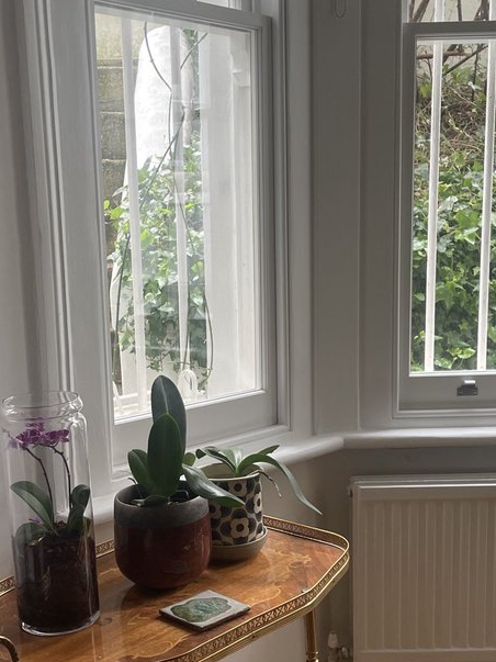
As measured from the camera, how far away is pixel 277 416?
236 cm

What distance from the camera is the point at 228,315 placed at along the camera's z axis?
2.32m

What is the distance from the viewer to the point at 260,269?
2.32m

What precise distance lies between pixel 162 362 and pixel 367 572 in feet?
2.37

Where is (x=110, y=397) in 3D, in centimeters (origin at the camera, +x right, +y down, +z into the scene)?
(-28, 14, 193)

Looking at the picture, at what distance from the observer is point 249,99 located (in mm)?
2292

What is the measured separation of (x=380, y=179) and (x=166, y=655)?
1359mm

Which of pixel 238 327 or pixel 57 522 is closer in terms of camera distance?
pixel 57 522

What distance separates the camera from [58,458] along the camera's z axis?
1594 mm

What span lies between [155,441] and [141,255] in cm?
61

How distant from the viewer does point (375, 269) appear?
2381mm

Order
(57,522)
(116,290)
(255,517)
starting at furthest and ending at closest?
(116,290) > (255,517) > (57,522)

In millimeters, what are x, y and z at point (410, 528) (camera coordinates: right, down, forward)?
(394, 479, 2324)

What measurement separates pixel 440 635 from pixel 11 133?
61.2 inches

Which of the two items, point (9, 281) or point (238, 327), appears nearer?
point (9, 281)

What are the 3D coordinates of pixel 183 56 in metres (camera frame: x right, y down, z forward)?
(-0.14, -0.59, 2.16)

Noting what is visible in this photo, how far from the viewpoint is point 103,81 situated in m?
2.01

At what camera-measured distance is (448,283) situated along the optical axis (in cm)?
250

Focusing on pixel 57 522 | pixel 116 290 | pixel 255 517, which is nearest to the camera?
pixel 57 522

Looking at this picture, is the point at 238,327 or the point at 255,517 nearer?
the point at 255,517

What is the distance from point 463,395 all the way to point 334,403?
1.13ft

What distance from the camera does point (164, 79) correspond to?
2.13m

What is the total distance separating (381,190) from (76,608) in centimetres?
131
